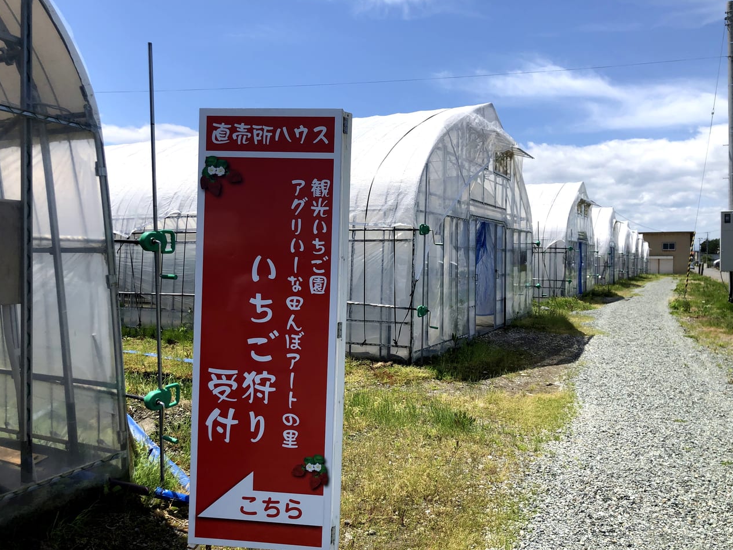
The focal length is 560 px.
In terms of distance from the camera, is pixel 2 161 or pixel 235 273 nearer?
pixel 235 273

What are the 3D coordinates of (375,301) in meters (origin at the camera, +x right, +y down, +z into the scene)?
(0.15, 0.44, 9.32)

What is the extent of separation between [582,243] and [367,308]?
55.8 feet

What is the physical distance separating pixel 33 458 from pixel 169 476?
98cm

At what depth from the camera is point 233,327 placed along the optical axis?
110 inches

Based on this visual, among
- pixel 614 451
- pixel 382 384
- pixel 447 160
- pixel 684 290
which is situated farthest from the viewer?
pixel 684 290

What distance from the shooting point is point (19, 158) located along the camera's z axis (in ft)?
11.0

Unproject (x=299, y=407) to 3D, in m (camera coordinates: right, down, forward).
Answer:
(-0.33, 0.65, 2.77)

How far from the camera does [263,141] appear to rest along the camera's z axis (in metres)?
2.82

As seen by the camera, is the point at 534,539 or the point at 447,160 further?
the point at 447,160

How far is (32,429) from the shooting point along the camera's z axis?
3.36 metres

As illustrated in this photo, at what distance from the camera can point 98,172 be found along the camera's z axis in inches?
148

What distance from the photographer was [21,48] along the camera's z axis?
3374mm

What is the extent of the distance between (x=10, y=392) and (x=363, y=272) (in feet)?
21.4

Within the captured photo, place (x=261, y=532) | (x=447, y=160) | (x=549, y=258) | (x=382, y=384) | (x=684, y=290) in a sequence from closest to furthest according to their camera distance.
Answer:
1. (x=261, y=532)
2. (x=382, y=384)
3. (x=447, y=160)
4. (x=549, y=258)
5. (x=684, y=290)

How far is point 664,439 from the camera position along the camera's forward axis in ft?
19.0

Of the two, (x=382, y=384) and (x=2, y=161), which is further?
(x=382, y=384)

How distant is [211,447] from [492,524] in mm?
2151

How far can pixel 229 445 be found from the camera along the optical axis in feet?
9.15

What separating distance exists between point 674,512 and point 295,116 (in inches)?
152

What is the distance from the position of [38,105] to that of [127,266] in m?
9.83

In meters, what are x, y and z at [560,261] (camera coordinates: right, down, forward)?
(7.08, -0.49, 20.53)

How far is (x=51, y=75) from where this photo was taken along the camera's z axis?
11.5 feet
